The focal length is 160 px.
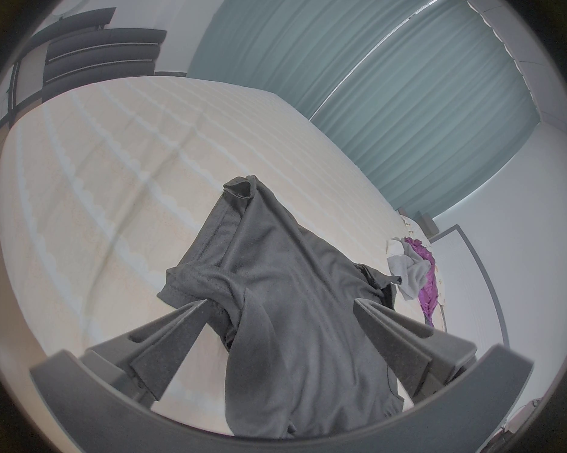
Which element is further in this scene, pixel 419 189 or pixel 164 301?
pixel 419 189

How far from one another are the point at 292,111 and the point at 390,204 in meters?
1.353

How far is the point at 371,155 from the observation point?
1.286 meters

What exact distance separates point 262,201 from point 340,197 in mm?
323

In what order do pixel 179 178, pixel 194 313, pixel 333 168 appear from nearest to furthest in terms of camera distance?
pixel 194 313
pixel 179 178
pixel 333 168

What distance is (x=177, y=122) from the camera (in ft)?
0.776

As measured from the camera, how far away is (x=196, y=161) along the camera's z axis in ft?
0.722

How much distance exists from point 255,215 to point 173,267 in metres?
0.127

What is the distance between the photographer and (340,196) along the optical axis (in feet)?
1.634

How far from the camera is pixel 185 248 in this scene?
0.153 meters

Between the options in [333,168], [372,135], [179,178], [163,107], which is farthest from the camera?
[372,135]

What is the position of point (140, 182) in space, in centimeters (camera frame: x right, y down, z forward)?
(-17.8, -5.5, 14.9)

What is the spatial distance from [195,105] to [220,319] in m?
0.463

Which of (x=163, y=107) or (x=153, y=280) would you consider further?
(x=163, y=107)

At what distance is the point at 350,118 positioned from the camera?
116.2cm

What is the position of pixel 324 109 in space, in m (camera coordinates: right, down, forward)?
(0.371, -1.053, 1.184)

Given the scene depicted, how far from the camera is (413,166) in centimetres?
117.9

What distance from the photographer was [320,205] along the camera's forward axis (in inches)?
14.71

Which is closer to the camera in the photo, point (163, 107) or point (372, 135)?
point (163, 107)

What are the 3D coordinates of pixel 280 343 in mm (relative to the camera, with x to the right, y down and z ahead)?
(-3, 133, 153)

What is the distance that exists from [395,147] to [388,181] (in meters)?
0.341

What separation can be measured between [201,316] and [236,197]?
0.532 ft

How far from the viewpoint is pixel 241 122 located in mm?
378
